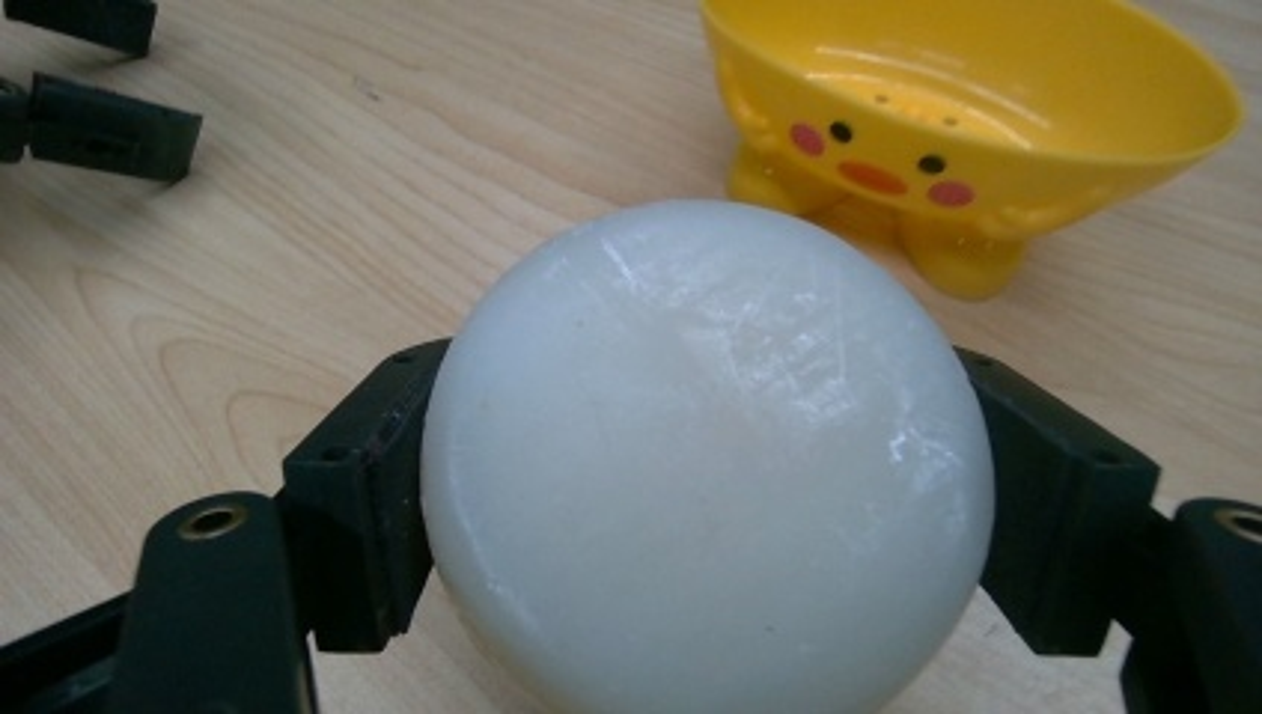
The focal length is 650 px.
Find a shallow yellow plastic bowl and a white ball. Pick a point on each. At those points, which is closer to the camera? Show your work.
Shallow yellow plastic bowl: pixel (1013, 153), depth ≈ 13.3 cm
White ball: pixel (706, 495), depth ≈ 6.5 cm
Comparison: 6.5 < 13.3
Answer: white ball
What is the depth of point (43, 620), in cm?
14.2
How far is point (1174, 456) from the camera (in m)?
0.156
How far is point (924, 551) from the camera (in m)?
0.066
